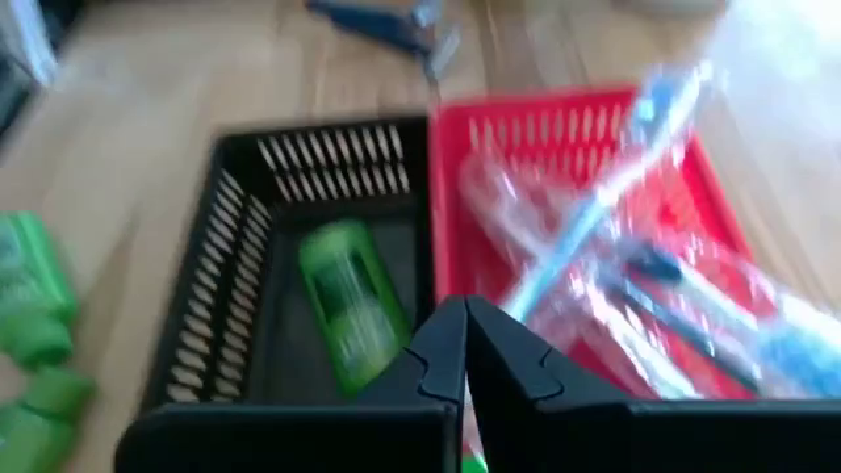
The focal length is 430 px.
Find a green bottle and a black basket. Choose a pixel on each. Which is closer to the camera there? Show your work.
Green bottle: at (363, 321), depth ≈ 18.7 cm
Black basket: at (296, 178), depth ≈ 23.4 cm
Comparison: 18.7 < 23.4
Closer to the camera: green bottle
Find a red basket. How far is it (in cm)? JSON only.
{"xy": [553, 132], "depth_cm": 21.4}
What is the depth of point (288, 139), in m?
0.22
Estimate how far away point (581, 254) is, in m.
0.17
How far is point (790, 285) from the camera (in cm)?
20.4
